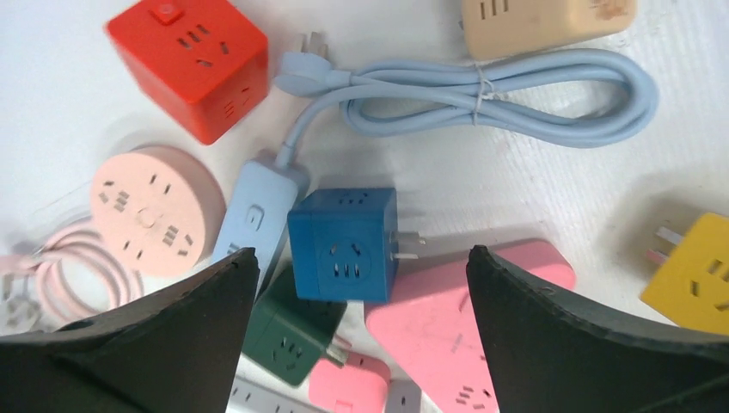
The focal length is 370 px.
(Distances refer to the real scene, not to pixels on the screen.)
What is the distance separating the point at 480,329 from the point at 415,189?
150 mm

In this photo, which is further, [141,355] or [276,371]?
[276,371]

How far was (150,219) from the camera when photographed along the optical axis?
28.4cm

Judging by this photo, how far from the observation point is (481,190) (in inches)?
10.34

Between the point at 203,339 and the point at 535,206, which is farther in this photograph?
the point at 535,206

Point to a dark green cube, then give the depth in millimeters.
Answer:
[288, 340], 259 millimeters

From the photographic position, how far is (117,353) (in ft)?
0.208

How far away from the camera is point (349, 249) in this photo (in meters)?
0.230

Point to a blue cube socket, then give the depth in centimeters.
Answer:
(344, 241), 22.9 centimeters

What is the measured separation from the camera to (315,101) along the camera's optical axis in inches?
9.39

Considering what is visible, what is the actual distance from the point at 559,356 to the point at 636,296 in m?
0.233

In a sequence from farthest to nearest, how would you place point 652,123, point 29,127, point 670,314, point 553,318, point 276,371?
point 29,127 → point 276,371 → point 652,123 → point 670,314 → point 553,318

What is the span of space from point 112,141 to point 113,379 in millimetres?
304

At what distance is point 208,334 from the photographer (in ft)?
0.328

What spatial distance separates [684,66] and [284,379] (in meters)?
0.331

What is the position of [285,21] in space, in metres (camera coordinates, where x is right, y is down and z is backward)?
(-0.054, -0.124, -0.254)

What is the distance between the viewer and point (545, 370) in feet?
0.276

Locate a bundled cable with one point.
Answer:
(507, 103)

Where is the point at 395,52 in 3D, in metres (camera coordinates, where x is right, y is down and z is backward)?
(0.021, -0.100, -0.245)

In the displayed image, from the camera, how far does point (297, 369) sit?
0.265 meters
